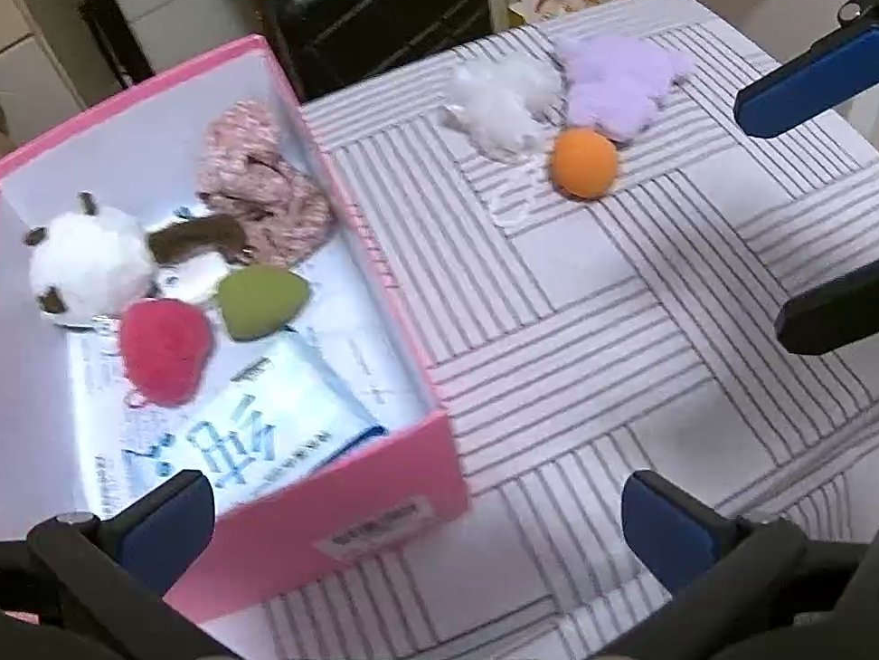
**Question:** Is the green sponge at (259, 301) the wrong answer to 'which is more to the left in this image, the green sponge at (259, 301) or the orange ball at (582, 166)?'
**Answer:** no

**Question:** Turned upside down by a half turn, would the image show the tissue pack at (241, 442) in its left half?
**Answer:** no

**Question:** If the image centre were the origin and the x-axis pointed right, would the orange ball at (582, 166)'s x value be positive or negative?
**Answer:** positive

**Question:** Which way, left or right in the image, would the tissue pack at (241, 442) be shoved if the white plush at (88, 270) were pushed straight into it?
**Answer:** right

**Question:** If the photo were a map with north at the top, would the tissue pack at (241, 442) be north of the orange ball at (582, 166)?
**Answer:** no

**Question:** To get the green sponge at (259, 301) out of the picture by the longest sideways route, do I slide it left or right?
**Answer:** right

